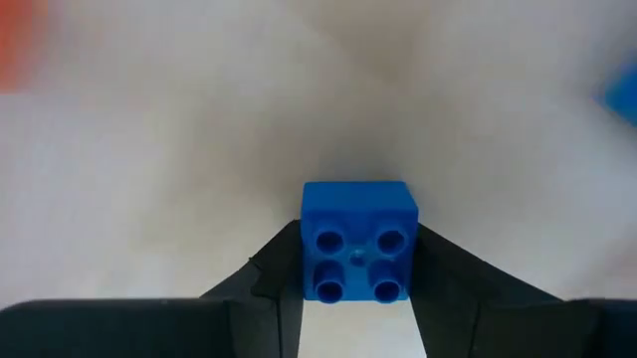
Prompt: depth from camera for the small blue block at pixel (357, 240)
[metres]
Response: Roughly 0.088 m.

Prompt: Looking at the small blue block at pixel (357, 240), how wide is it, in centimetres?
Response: Somewhere near 3.0 cm.

